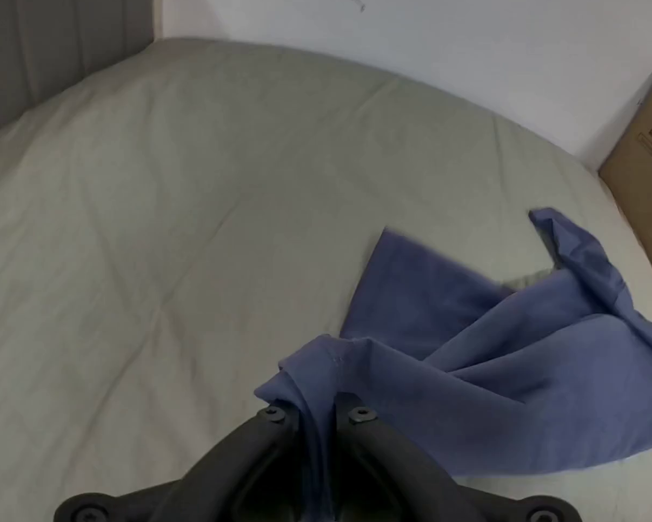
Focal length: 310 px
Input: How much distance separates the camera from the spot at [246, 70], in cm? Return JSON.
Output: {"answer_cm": 53.3}
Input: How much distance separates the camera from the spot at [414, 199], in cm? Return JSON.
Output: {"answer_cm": 35.0}
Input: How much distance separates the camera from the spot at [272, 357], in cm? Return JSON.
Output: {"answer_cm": 20.2}
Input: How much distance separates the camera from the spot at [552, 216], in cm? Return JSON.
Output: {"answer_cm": 39.1}
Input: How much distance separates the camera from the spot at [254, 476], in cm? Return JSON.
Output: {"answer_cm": 6.0}
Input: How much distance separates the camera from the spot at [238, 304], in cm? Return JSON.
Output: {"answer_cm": 22.2}
